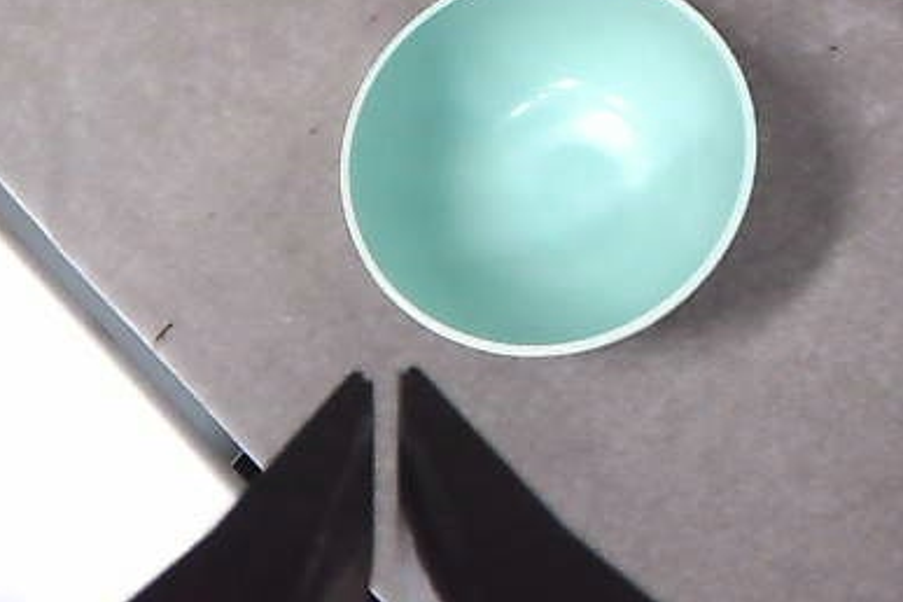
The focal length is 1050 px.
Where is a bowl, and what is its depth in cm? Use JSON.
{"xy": [551, 143], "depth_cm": 35.8}
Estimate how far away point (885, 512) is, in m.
0.291
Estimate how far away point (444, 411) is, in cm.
10.9
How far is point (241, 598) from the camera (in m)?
0.076
